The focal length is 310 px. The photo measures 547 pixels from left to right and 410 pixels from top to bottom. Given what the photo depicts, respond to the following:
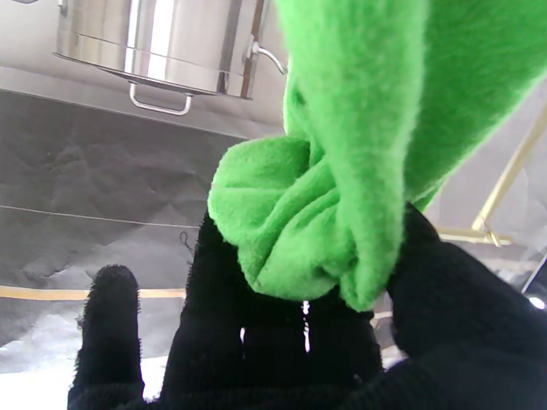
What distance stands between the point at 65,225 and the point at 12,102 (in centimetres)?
18.9

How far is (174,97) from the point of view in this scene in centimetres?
47.6

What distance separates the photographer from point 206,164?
1.720 ft

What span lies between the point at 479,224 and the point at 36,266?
67.5cm

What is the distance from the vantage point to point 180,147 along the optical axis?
0.502 m

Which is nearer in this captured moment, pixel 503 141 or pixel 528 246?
pixel 503 141

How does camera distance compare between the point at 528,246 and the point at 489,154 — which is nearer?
the point at 489,154

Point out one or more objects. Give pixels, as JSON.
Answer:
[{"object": "towel", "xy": [333, 171]}]

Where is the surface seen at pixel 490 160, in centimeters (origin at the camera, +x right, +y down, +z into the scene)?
(55.8, -11.3, 81.1)

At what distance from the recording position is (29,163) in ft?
1.465

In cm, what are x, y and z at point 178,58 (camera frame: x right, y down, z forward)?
(-14.1, -21.7, 46.1)

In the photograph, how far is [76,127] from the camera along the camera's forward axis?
450 millimetres

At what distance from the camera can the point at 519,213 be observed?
996mm

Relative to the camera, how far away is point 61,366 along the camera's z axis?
1.840 feet

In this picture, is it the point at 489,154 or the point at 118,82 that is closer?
the point at 118,82

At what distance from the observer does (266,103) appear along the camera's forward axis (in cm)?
51.9

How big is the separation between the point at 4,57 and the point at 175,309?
0.478m

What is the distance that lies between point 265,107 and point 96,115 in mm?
259
